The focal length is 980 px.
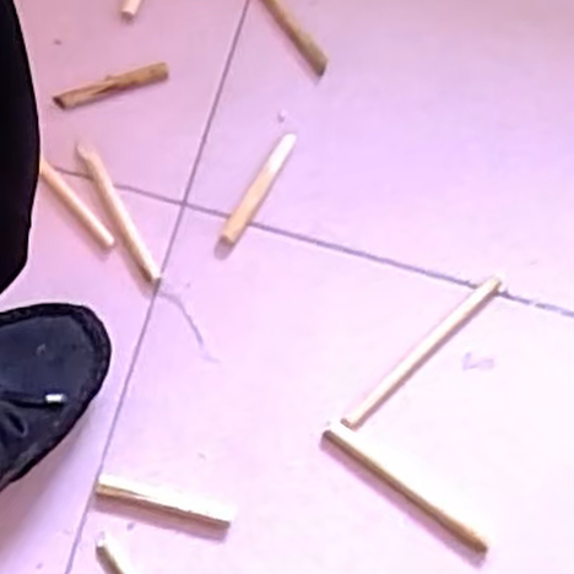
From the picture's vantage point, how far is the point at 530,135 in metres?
0.627

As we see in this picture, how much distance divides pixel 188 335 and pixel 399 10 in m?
0.248

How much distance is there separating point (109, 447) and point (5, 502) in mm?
68

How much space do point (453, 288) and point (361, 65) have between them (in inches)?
6.00

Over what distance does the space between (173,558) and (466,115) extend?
1.048 ft

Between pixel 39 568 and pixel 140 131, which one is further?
pixel 140 131

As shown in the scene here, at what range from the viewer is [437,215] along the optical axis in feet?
2.005

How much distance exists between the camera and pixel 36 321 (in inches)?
21.59

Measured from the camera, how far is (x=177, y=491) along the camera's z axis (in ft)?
1.848

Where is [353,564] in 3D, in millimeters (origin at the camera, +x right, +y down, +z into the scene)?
(36, 155, 570)

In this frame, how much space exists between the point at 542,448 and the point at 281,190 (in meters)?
0.212

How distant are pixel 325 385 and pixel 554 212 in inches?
7.02

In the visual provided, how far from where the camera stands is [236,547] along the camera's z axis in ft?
1.862

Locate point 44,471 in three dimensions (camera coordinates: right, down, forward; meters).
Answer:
(-0.142, 0.108, 0.569)

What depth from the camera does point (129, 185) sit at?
2.001 ft

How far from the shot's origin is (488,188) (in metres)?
0.619

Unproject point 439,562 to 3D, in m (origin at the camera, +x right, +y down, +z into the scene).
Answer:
(0.083, 0.152, 0.572)

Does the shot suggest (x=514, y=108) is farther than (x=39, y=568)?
Yes

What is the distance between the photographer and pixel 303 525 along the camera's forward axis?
1.881ft

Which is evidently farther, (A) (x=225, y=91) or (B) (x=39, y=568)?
(A) (x=225, y=91)

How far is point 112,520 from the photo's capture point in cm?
56.2
